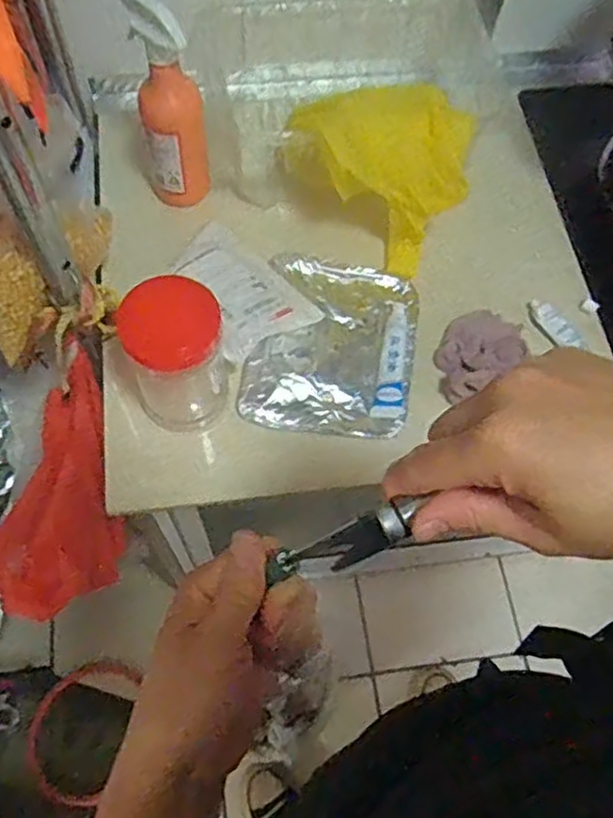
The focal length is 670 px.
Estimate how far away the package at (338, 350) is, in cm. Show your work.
Opposite edges: (345, 265), (318, 434)
Actual span ~ 18.3 cm
Span in the image = sqrt((345 - 318)**2 + (434 - 265)**2) = 171 px
Depth = focal length * actual span / span in the image = 670 * 18.3 / 171 = 71.7 cm
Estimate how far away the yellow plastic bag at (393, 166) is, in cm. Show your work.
Opposite edges: (288, 117), (420, 255)
Actual span ~ 19.3 cm
Span in the image = sqrt((420 - 288)**2 + (255 - 117)**2) = 191 px
Depth = focal length * actual span / span in the image = 670 * 19.3 / 191 = 67.7 cm
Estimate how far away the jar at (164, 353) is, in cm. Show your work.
Opposite edges: (171, 273), (171, 431)
Actual span ~ 14.9 cm
Span in the image = 431 - 273 = 158 px
Depth = focal length * actual span / span in the image = 670 * 14.9 / 158 = 63.2 cm
